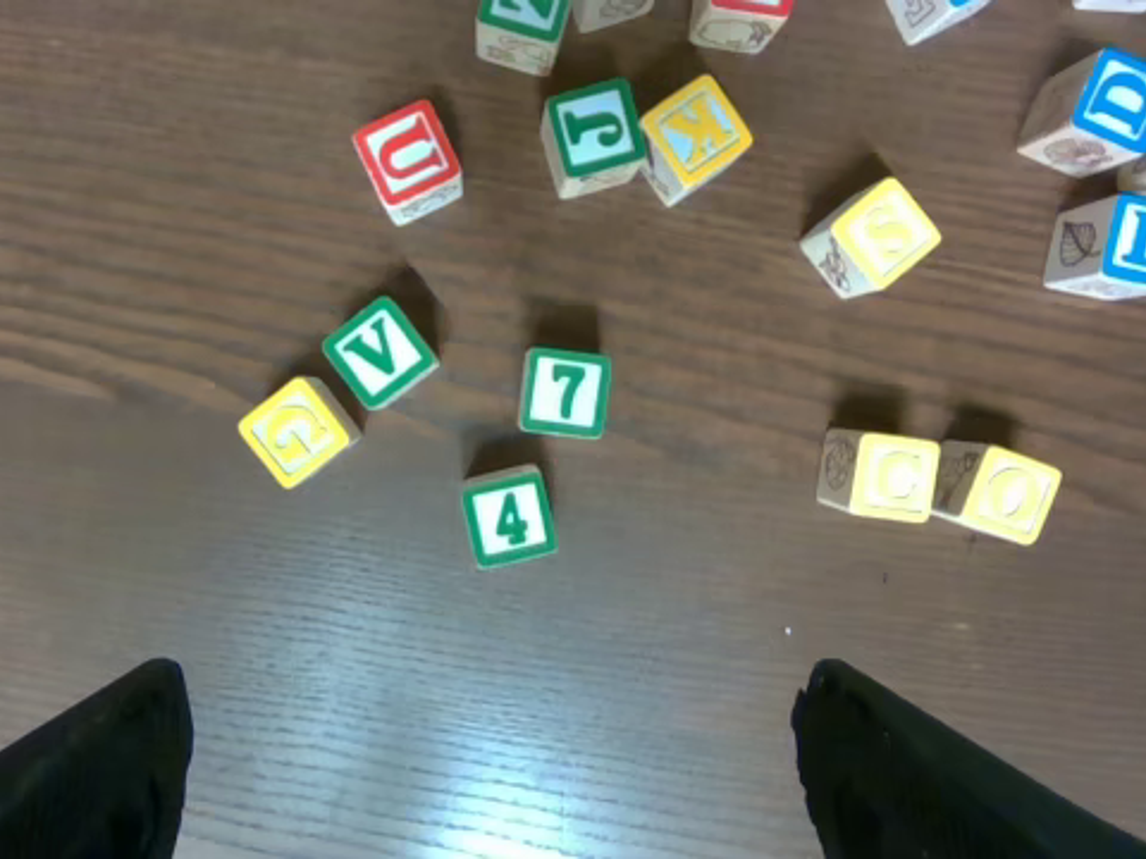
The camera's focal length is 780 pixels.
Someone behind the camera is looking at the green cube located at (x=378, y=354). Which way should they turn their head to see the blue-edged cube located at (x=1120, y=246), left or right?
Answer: right
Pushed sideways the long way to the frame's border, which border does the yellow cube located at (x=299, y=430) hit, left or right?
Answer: right
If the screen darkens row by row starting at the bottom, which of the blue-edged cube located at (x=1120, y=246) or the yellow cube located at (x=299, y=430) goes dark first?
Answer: the yellow cube
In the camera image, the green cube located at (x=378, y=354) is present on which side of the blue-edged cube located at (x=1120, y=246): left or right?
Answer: left
